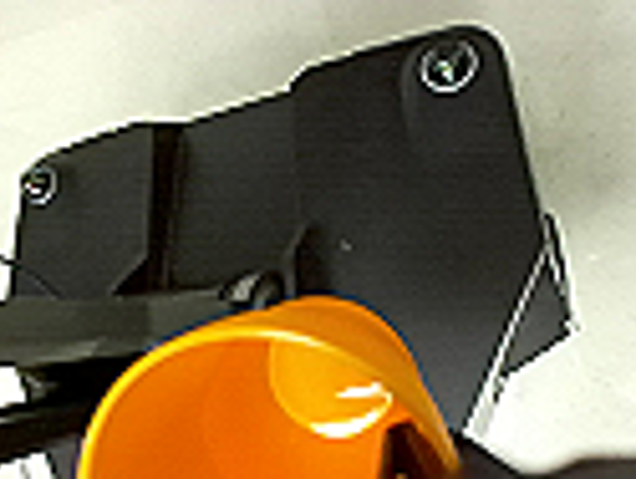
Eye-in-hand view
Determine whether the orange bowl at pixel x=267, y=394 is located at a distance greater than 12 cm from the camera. yes
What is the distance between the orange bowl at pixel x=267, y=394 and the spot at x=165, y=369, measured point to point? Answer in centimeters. 5.5
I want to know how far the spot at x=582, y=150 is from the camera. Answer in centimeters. 64.9
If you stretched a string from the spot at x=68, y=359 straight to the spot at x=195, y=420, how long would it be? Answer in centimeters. 17.6
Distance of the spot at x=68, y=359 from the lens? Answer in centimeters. 28.8
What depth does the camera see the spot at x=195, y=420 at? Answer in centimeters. 15.2
